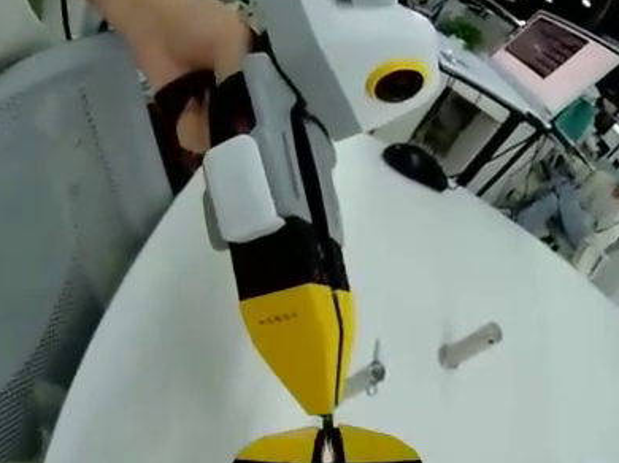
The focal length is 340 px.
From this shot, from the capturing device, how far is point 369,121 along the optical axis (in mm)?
157

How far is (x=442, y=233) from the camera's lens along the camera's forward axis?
0.420 m

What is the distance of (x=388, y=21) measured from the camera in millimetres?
106

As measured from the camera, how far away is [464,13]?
3.519m

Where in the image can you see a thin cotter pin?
[332,422]

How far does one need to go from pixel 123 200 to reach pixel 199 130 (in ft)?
0.482

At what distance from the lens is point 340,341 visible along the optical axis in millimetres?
109

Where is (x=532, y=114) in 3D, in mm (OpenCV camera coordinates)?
(386, -222, 475)

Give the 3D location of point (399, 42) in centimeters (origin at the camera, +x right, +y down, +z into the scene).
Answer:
(3.3, -7.4, 11.1)

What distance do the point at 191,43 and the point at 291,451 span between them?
16.3cm

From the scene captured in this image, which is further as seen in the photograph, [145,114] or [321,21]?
[145,114]

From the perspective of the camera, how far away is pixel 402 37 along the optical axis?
4.33 inches

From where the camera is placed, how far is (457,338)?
312 mm

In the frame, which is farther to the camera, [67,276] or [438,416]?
[438,416]

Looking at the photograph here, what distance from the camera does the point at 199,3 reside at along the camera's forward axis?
0.126 metres

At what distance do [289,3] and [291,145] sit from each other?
58 mm

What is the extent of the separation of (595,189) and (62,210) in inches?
96.41

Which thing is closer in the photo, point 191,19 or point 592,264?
point 191,19
